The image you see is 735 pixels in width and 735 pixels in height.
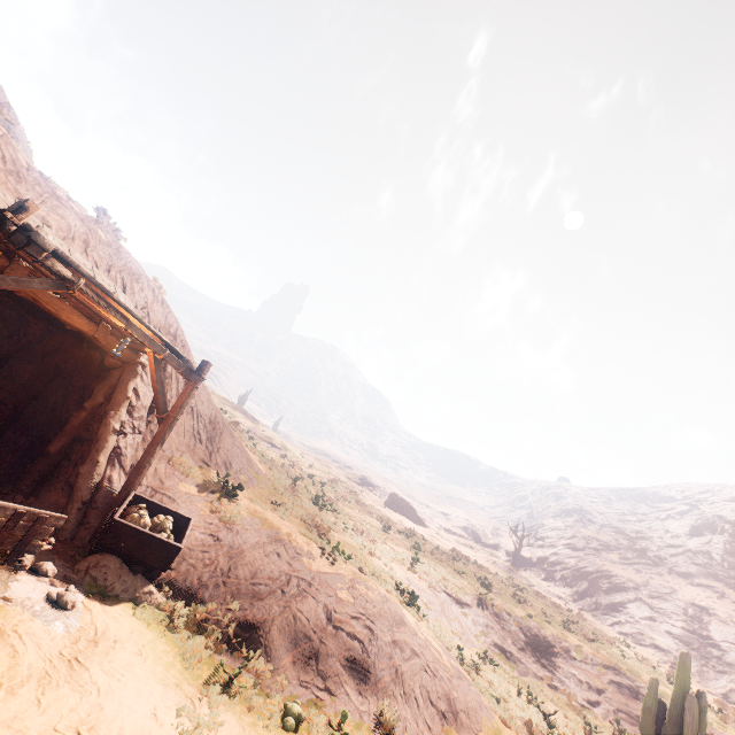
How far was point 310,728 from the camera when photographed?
6074 millimetres

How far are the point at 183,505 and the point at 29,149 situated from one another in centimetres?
4760

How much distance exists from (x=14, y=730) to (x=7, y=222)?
6527 millimetres

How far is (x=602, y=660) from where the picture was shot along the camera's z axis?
19.2 meters

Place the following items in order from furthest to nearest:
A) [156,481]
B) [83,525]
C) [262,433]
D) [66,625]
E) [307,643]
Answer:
[262,433], [156,481], [83,525], [307,643], [66,625]

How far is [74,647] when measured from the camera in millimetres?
5281

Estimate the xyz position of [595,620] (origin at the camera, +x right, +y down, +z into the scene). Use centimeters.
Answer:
(2318, 2575, 3738)

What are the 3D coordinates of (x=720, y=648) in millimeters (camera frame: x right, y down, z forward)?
(32011, 25453, 33312)

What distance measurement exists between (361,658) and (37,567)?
642 cm

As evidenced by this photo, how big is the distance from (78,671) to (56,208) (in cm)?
1130

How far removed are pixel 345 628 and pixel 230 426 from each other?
11.0 metres

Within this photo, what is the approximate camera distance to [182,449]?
11820 mm

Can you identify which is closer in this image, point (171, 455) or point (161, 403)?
point (161, 403)

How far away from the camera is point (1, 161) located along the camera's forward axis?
363 inches

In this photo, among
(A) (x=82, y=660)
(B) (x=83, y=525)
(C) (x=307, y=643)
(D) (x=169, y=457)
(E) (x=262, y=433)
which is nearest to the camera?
(A) (x=82, y=660)

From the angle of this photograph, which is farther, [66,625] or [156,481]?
[156,481]

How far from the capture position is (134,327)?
770cm

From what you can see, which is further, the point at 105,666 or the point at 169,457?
the point at 169,457

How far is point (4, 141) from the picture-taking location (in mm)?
9867

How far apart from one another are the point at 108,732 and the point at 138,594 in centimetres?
325

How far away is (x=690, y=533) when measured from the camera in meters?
60.5

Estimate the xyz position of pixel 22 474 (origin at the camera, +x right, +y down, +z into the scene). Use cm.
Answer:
(-906, 282, 965)

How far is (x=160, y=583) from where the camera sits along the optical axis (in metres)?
7.88
